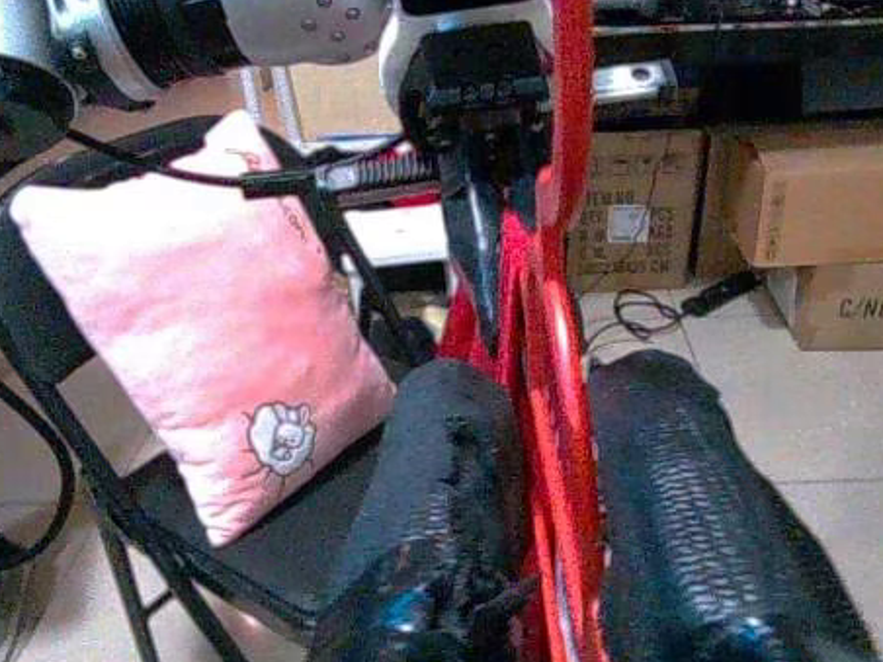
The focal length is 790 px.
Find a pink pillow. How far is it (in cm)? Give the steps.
Position in the image: (202, 291)
Edges: (136, 180), (315, 469)
Apparent size = sqrt((315 - 136)^2 + (469 - 180)^2) = 340 px
Real size: about 35.2 cm
Distance = focal length * real size / apparent size = 790 * 35.2 / 340 = 81.8 cm
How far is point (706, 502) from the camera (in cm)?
6.3
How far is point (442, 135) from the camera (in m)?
0.250
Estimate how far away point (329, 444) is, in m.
0.874
